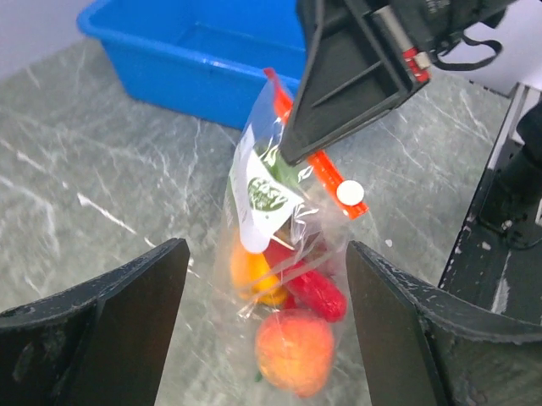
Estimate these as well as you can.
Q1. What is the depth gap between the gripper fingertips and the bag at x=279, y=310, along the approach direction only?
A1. 4.1 cm

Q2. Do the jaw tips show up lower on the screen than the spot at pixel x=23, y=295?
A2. no

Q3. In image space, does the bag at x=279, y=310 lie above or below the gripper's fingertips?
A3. below

